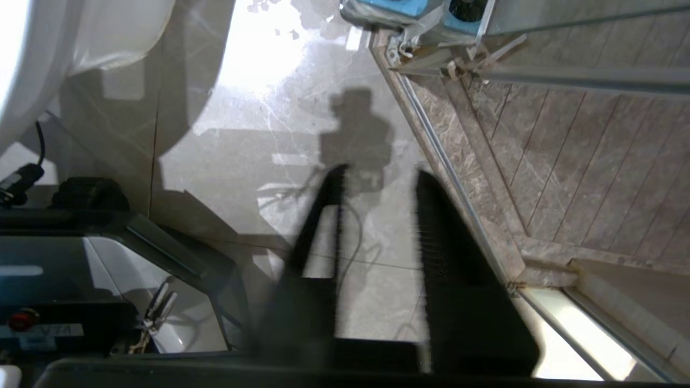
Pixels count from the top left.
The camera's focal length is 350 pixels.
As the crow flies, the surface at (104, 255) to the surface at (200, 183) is 23cm.
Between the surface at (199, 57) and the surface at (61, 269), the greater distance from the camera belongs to the surface at (199, 57).
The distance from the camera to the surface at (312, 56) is 62cm.
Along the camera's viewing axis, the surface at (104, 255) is 46cm out.
